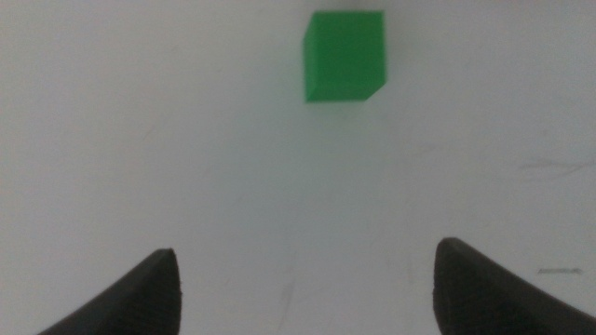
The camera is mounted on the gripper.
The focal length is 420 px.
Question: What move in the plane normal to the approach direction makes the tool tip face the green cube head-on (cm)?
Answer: 2.8 centimeters right; 4.6 centimeters up

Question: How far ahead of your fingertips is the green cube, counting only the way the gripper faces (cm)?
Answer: approx. 20.0 centimeters

